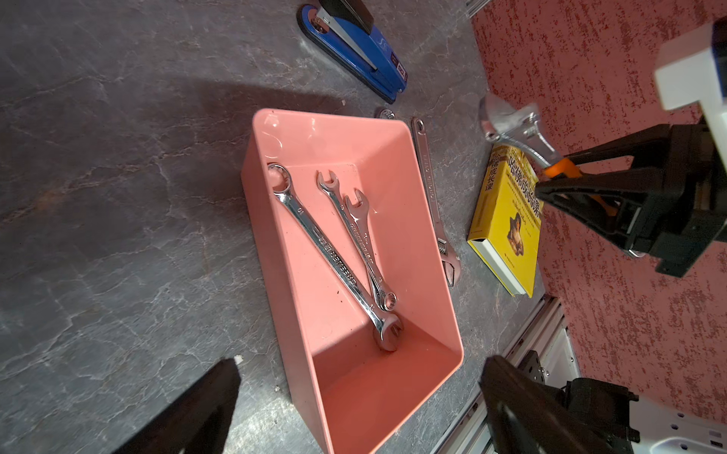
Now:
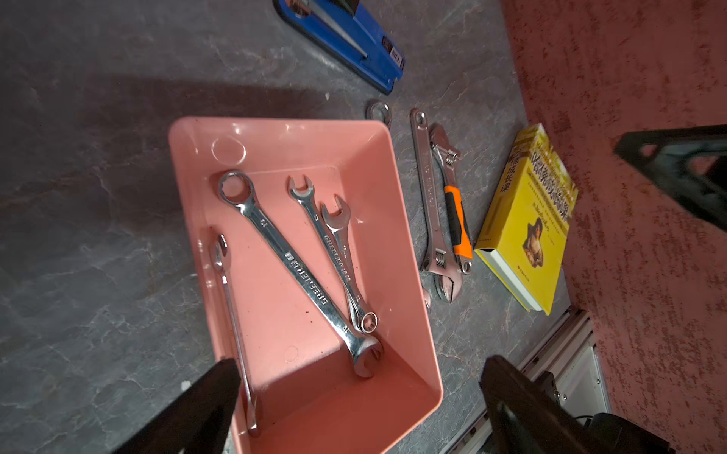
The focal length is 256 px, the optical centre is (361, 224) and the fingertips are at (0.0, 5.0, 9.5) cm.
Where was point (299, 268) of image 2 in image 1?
[331, 252]
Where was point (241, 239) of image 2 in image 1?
[280, 225]
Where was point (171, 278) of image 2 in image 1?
[222, 259]
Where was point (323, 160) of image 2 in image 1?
[345, 158]
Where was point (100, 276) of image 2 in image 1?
[162, 256]
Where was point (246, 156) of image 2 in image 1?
[282, 151]
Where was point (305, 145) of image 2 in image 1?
[332, 143]
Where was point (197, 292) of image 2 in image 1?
[244, 273]
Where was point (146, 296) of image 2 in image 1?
[201, 275]
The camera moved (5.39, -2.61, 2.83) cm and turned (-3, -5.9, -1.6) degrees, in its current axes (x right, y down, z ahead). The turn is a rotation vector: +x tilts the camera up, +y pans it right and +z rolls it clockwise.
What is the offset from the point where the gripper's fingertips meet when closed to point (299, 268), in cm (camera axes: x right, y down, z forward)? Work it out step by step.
In image 1: (331, 252)
Lens distortion: small
With the camera's turn undone = (331, 252) rotated by (3, 5.9, 1.6) degrees = (357, 238)
Disparity in x = 357 - 299 = 58 px
Pixels from centre = 357 - 361 = -4 px
Depth = (focal length × move right - pixels from centre × move ahead) / disparity = (256 × 5.39 - (-4) × 2.83) / 58 = (1379.84 - (-11.32)) / 58 = 1391.16 / 58 = 24.0 cm
Right of the camera ≈ -5.8 cm
Down from the camera ≈ 3.9 cm
Offset = (right, down, depth) - fingertips = (-5.8, 3.9, 24.0) - (0.0, 5.0, 9.5) = (-5.8, -1.1, 14.5) cm
Between the fingers? no
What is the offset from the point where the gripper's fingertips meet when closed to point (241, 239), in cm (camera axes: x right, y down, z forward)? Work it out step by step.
In image 1: (280, 225)
Lens distortion: small
With the camera's turn undone = (280, 225) rotated by (3, 5.9, 1.6) degrees = (308, 210)
Disparity in x = 308 - 241 = 67 px
Pixels from centre = 308 - 361 = -53 px
Depth = (focal length × move right - pixels from centre × move ahead) / disparity = (256 × 5.39 - (-53) × 2.83) / 67 = (1379.84 - (-149.99)) / 67 = 1529.83 / 67 = 22.8 cm
Right of the camera = (x - centre x) × depth / focal length = (241 - 361) × 22.8 / 256 = -10.7 cm
Down from the camera = (y - centre y) × depth / focal length = (239 - 224) × 22.8 / 256 = 1.3 cm
Offset = (right, down, depth) - fingertips = (-10.7, 1.3, 22.8) - (0.0, 5.0, 9.5) = (-10.7, -3.7, 13.3) cm
Between the fingers? no
